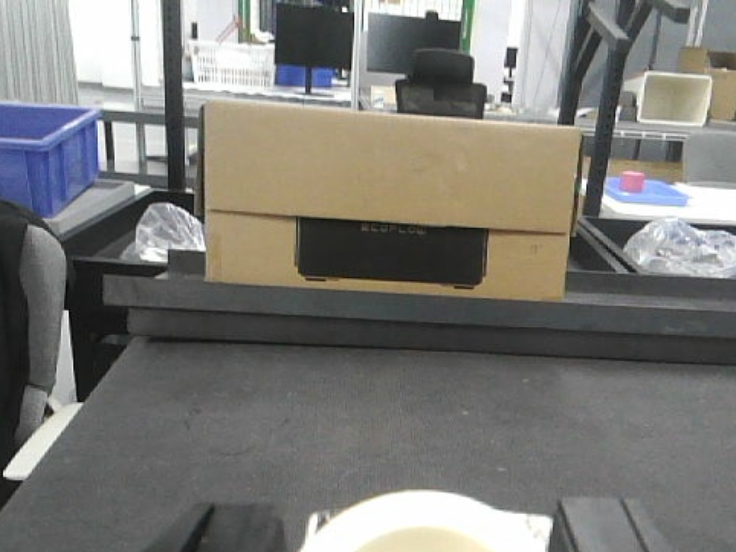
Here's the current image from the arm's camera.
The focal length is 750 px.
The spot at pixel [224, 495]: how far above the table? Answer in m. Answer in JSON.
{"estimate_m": 0.000}
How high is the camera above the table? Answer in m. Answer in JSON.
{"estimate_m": 0.378}
